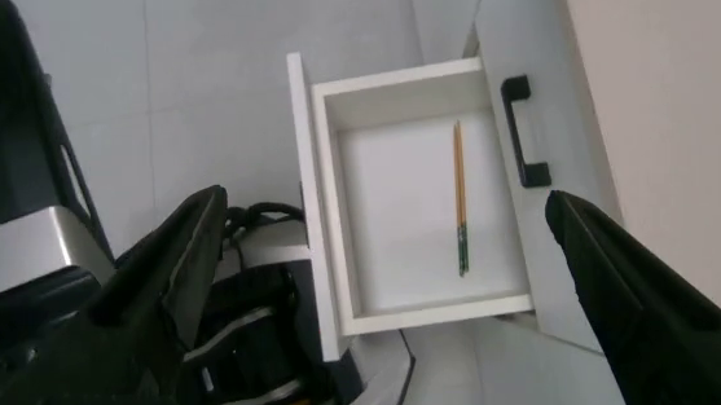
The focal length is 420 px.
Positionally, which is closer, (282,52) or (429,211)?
(429,211)

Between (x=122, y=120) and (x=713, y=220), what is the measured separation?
131.2 cm

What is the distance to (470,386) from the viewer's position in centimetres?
96.1

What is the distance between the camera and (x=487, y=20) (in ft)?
1.51

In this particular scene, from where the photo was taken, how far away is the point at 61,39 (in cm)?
125.3

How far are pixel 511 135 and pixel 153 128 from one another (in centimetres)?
107.3

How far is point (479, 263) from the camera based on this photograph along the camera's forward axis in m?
0.62

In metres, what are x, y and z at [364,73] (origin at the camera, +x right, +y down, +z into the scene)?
(0.009, -0.331, 1.088)

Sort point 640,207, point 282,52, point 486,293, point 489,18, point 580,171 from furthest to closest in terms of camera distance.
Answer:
point 282,52 > point 486,293 > point 489,18 > point 580,171 > point 640,207

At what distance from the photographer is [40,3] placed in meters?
1.28

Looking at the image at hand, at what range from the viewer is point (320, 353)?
78.4 centimetres

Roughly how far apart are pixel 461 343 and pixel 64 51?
1.38 m

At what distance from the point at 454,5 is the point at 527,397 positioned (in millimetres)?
543

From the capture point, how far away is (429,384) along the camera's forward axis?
0.98 m

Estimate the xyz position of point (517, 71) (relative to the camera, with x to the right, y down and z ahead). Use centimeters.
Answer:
(14.4, -12.0, 39.1)

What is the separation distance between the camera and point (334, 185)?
0.54 metres

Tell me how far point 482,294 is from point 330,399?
1.281 ft

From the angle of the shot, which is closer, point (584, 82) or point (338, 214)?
point (584, 82)

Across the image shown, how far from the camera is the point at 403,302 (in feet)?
2.04

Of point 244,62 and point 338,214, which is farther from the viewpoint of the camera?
point 244,62

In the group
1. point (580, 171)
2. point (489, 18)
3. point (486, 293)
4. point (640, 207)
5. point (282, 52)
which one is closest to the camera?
point (640, 207)

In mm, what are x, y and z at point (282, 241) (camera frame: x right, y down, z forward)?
(-153, 76, 829)

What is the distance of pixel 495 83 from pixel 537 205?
0.492 ft
